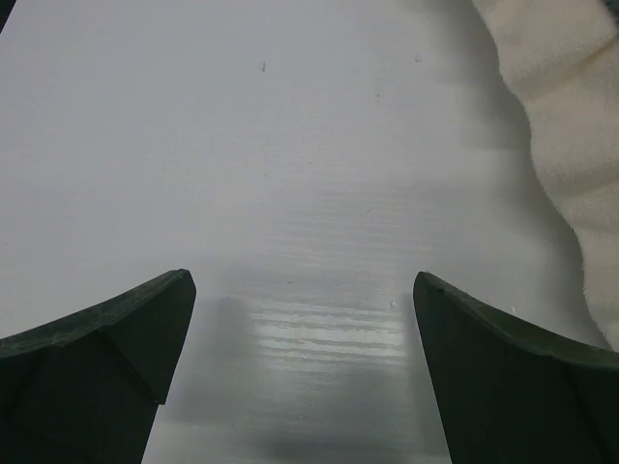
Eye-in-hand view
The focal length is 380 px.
depth of the surface at x=19, y=229
In mm, please. A rough figure will do. Format: JSON
Answer: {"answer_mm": 204}
Would you say the surface at x=513, y=437 sits under 200 millimetres away from the camera? Format: JSON
Answer: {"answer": true}
Is the surface at x=160, y=238 less than 90 millimetres away from where the picture was taken? Format: JSON
Answer: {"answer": false}
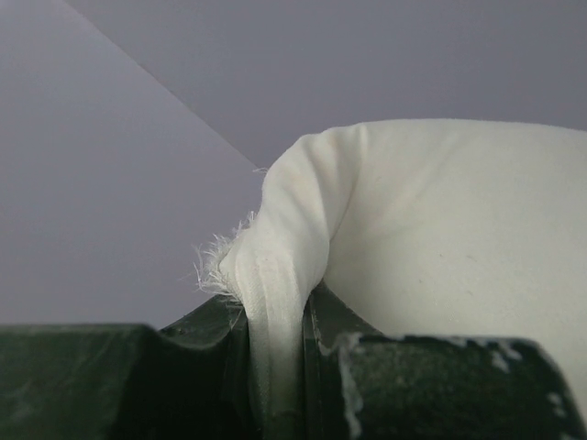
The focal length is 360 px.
depth of the surface at x=24, y=265
In mm, please. A rough figure will do. Format: JSON
Answer: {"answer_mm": 474}
Would you say the surface at x=27, y=109 sits under 300 millimetres away from the camera? Format: JSON
Answer: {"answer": false}
Is the surface at x=175, y=225 less than 200 millimetres away from where the picture was taken? Format: JSON
Answer: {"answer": false}
